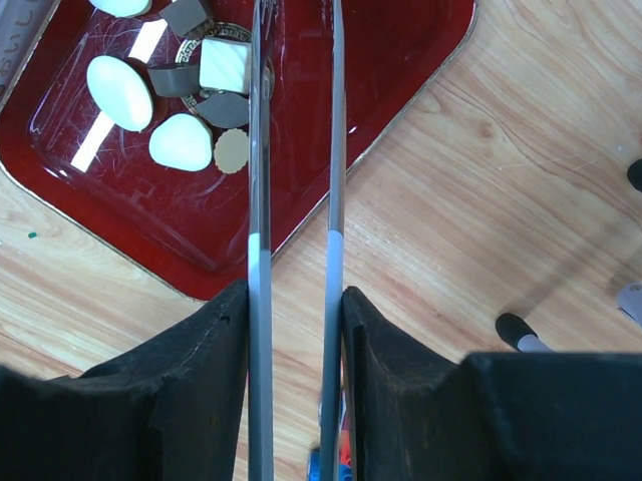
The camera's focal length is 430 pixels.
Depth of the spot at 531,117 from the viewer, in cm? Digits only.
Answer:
25.1
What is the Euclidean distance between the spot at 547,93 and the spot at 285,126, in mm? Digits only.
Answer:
151
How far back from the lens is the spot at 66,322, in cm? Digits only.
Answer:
29.9
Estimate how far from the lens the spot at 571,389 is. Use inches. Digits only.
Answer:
1.3
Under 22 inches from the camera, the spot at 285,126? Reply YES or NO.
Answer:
YES
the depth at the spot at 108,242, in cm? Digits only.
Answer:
25.3
